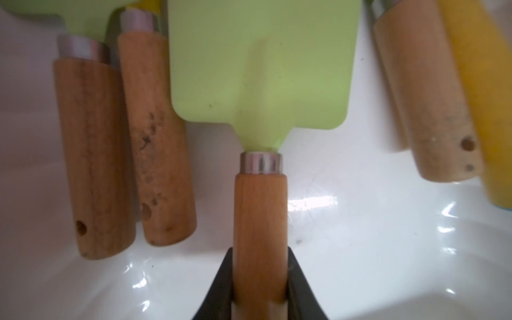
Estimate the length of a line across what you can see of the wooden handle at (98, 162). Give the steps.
True span: about 7.9 cm
Edge pixels: (84, 59), (111, 255)
Apparent span = sqrt((111 - 84)^2 + (255 - 59)^2) = 198 px
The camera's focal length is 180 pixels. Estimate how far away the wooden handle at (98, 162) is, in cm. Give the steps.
Depth = focal length * true span / apparent span = 180 * 7.9 / 198 = 7.2 cm
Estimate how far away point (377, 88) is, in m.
0.097
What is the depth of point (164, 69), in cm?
7.4
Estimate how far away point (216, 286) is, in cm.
6.2
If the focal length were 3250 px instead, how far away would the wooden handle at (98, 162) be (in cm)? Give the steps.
Depth = focal length * true span / apparent span = 3250 * 7.9 / 198 = 129.7 cm
